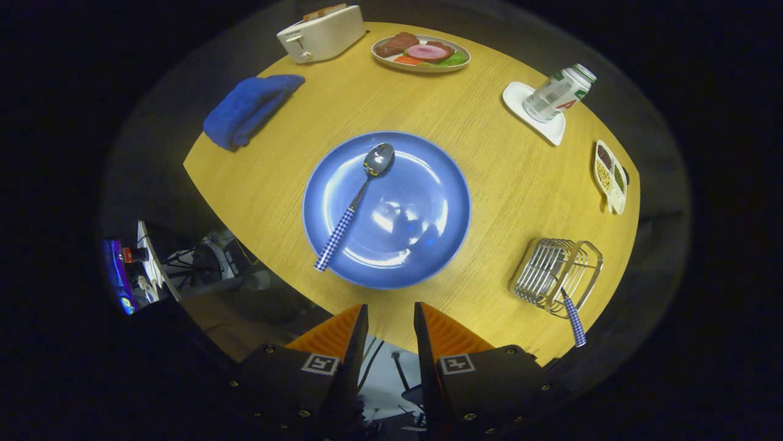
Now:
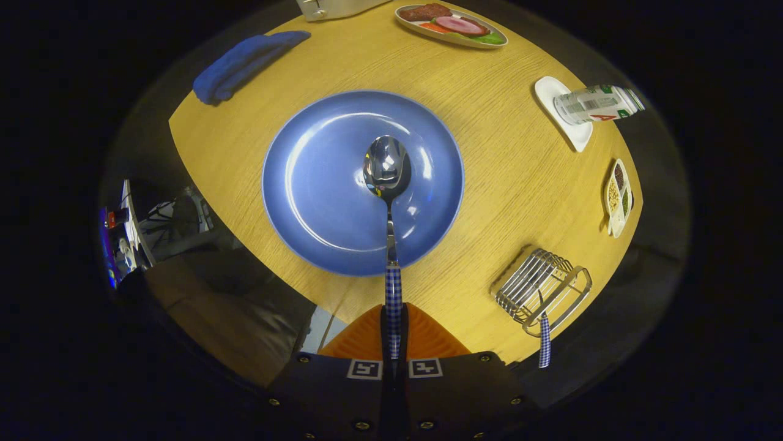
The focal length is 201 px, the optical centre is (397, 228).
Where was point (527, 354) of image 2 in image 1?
[566, 348]
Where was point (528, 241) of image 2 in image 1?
[532, 235]
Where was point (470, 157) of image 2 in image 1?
[463, 173]
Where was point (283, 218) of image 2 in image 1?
[322, 243]
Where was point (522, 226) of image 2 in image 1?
[522, 223]
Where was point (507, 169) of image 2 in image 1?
[496, 177]
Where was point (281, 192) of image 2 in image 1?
[313, 223]
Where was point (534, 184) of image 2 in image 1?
[524, 184]
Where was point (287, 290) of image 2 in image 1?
[321, 319]
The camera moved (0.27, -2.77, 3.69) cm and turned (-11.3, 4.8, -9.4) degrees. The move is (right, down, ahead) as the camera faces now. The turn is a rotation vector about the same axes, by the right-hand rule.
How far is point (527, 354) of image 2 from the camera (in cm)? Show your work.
Same point in image 1: (566, 348)
Lens distortion: too large to triangulate
Depth ≈ 30.5 cm
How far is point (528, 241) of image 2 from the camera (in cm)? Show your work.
Same point in image 1: (532, 235)
Lens distortion: too large to triangulate
Depth ≈ 23.0 cm
